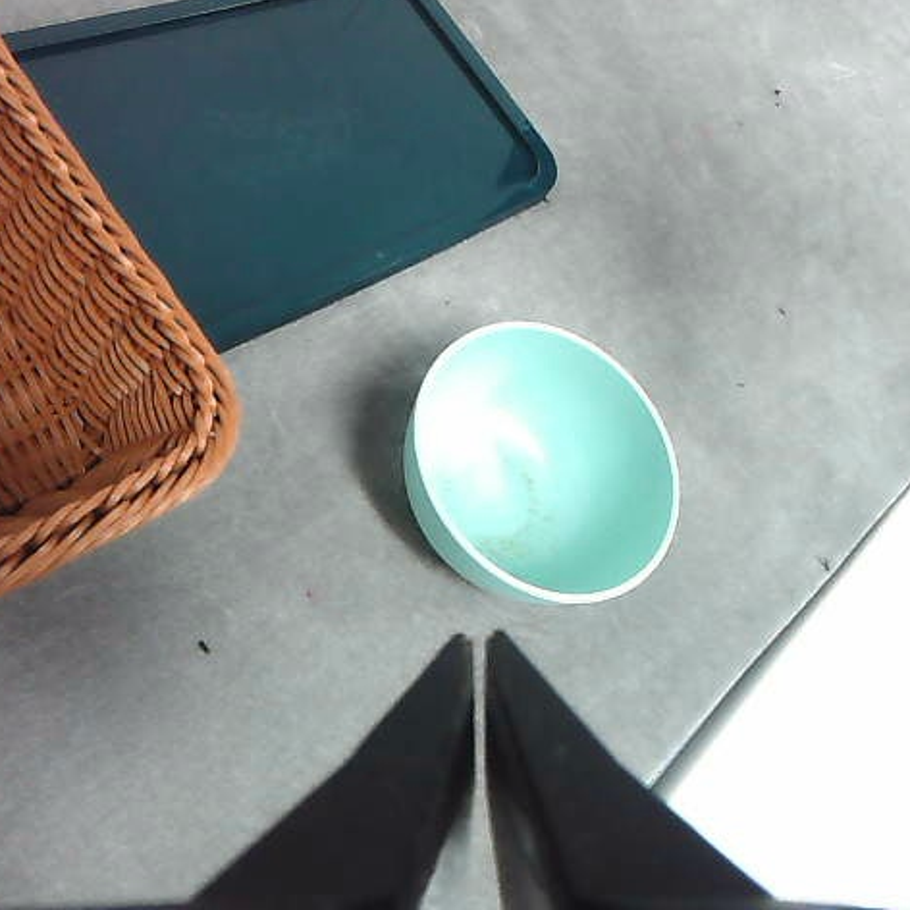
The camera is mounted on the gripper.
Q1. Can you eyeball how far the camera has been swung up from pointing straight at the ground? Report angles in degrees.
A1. 33°.

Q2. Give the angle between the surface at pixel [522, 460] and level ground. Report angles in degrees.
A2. 1°.

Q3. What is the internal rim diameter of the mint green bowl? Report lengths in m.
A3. 0.117 m.

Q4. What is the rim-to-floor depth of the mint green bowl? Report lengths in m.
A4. 0.046 m.

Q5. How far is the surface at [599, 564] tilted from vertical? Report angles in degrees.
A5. 28°.

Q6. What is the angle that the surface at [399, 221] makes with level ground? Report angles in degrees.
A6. 1°.

